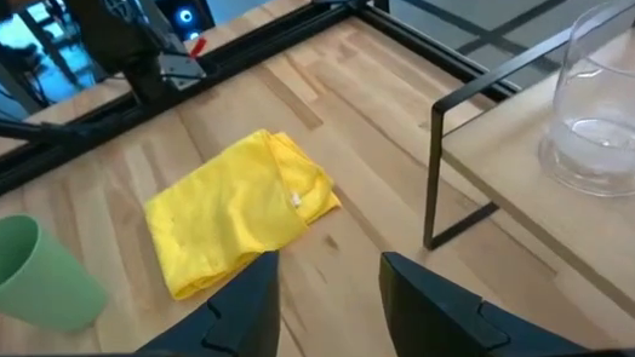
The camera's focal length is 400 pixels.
1. How far must the end effector move forward until its tips are level with the yellow cloth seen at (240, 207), in cm? Tell me briefly.
It's 33.5 cm.
2. How far to go forward till I'm level with the green cup, in cm? Tell me briefly.
18.6 cm along the approach axis.
3. up/down in my cam frame to face the green cup
Tell me briefly.
Down in the wrist-cam view.
4. left/right distance from the fingertips to the green cup
Answer in cm. Tell me briefly.
24.8 cm left, more or less.
5. Compute the lateral displacement of the yellow cloth from the center of the fingertips. Answer in cm. Tell me briefly.
Probably 8.4 cm left.
